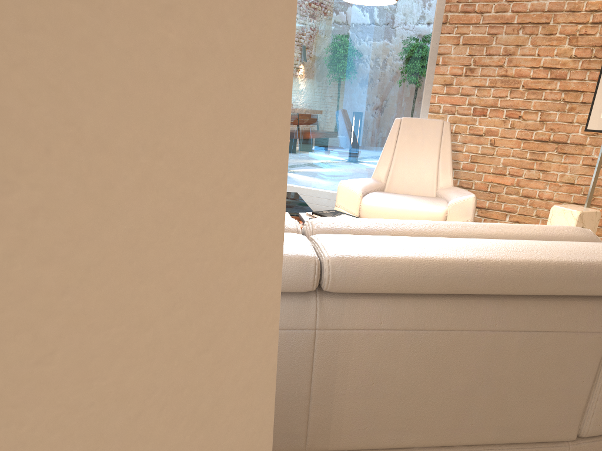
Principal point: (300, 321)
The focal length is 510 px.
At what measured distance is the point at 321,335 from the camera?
3.93 feet

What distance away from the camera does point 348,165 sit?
5078mm

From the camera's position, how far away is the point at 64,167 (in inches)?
15.7

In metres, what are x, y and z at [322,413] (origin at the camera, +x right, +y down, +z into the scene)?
(0.05, 0.23, 1.29)

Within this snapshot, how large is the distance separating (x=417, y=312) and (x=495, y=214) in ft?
11.8

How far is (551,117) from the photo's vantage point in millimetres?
3983

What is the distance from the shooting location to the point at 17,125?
0.36m

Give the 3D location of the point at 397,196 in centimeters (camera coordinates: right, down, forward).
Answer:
(73, -94, 388)

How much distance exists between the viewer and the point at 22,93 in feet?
1.17

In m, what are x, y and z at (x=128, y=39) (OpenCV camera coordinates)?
(-0.14, -0.23, 0.42)

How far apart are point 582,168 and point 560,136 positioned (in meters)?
0.31

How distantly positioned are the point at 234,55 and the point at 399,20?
4.64 m

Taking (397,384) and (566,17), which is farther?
(566,17)

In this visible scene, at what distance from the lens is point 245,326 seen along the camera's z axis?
2.22 ft

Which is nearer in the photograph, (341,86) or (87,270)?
(87,270)

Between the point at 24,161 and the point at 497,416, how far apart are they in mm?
1302

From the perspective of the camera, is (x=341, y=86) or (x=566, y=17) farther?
(x=341, y=86)

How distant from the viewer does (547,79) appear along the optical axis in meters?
3.92

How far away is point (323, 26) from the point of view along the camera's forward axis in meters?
4.79

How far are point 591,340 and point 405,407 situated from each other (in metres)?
0.51

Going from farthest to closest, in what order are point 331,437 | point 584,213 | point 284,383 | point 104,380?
point 584,213, point 331,437, point 284,383, point 104,380

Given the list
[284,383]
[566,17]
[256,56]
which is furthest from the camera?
[566,17]

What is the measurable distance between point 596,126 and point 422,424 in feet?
11.7
